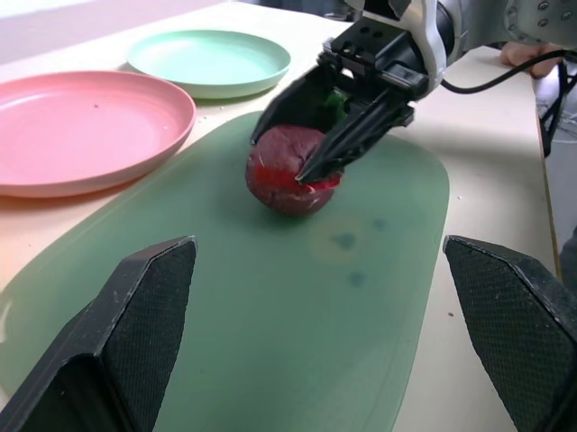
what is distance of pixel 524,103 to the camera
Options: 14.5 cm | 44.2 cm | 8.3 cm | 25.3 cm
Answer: 44.2 cm
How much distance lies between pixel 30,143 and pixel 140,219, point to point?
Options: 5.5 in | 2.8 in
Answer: 5.5 in
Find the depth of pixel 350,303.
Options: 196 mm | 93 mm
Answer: 196 mm
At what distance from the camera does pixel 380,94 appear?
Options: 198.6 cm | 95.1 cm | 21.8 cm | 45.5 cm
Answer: 21.8 cm
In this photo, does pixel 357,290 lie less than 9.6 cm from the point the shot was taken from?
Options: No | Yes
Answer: No
